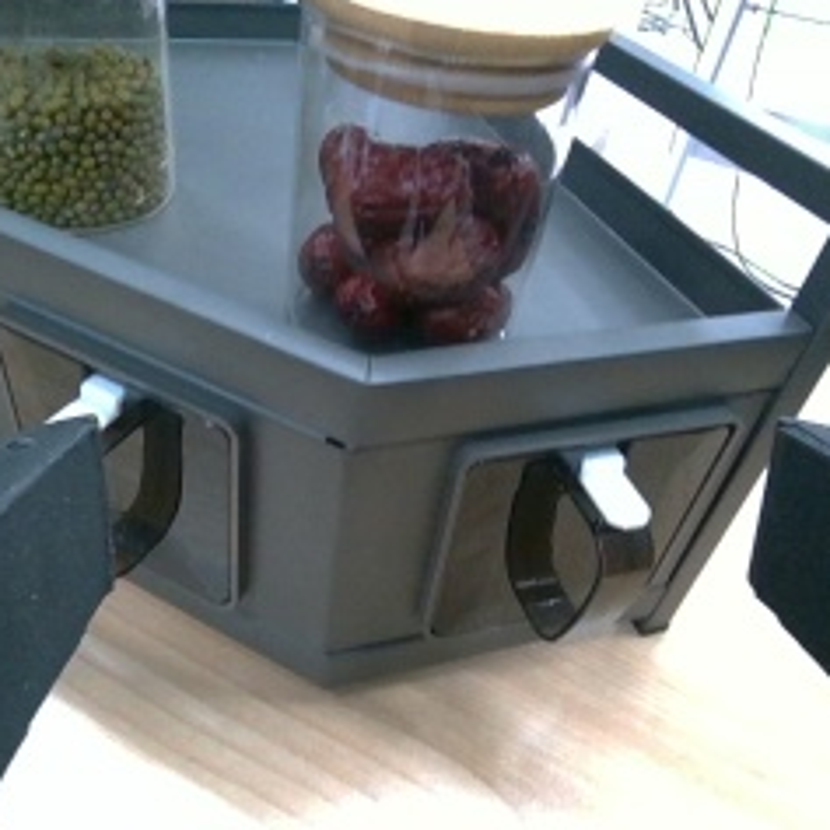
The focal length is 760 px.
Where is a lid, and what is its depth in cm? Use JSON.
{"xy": [460, 50], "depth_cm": 13.5}
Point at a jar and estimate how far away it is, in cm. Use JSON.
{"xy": [57, 50], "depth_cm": 18.9}
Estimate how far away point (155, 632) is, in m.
0.237
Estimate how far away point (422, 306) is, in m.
0.171
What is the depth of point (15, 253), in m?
0.182
